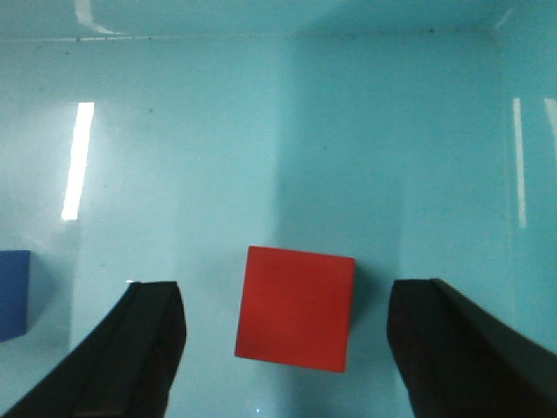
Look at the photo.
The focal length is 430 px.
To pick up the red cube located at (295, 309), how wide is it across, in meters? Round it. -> 0.04 meters
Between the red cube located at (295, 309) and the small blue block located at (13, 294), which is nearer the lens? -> The red cube
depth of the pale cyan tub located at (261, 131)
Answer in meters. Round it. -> 0.18 meters
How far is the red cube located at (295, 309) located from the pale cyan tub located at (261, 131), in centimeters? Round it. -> 8 centimeters
